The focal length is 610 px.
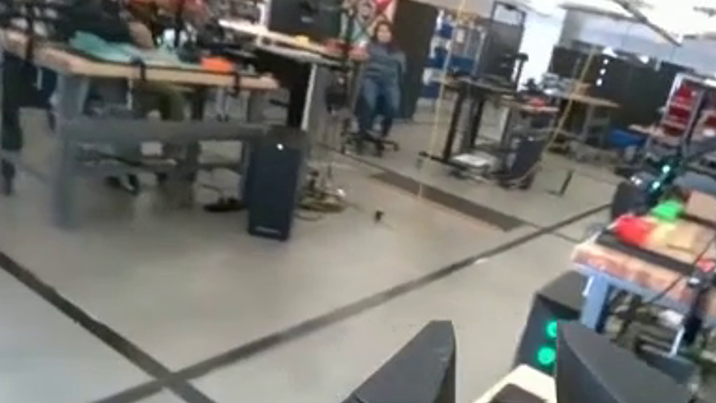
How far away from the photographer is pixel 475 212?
199.80 inches

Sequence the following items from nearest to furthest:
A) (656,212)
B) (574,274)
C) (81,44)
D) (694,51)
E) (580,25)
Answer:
(656,212)
(574,274)
(81,44)
(694,51)
(580,25)

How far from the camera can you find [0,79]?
139.77 inches

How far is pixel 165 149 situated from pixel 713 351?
10.146 ft

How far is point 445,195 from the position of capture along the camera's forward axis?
533.2cm

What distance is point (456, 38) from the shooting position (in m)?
5.36

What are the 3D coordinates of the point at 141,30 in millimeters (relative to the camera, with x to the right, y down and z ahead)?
(-1134, -905, 3538)

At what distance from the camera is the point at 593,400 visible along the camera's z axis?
0.07 meters

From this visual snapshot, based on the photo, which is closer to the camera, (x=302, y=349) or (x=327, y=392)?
(x=327, y=392)

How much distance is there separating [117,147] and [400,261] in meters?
1.70

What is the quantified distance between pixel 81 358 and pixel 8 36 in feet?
6.15

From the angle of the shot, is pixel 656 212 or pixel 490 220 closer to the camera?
pixel 656 212

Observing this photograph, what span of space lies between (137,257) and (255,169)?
0.84 meters

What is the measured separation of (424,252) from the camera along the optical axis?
4.03 metres

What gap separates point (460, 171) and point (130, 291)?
3521mm

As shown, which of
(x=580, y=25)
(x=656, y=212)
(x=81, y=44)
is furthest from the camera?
(x=580, y=25)

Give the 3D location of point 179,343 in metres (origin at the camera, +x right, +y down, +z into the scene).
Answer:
(-0.686, 0.559, 2.466)

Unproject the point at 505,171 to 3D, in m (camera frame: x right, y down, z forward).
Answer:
(1.375, -0.282, 5.557)

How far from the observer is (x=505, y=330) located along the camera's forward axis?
3.08 m

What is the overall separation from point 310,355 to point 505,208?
314.0 centimetres

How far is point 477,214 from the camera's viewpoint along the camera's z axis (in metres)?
5.05

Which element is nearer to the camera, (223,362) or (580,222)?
(223,362)

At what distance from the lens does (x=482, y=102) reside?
544.0cm
